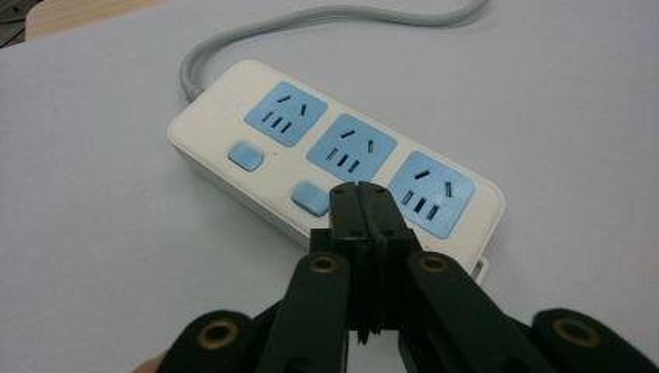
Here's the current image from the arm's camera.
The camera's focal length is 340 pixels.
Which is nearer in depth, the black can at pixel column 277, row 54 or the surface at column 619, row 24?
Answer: black can not visible
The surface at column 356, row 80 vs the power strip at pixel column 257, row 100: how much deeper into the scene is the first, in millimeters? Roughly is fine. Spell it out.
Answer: forty-three millimetres
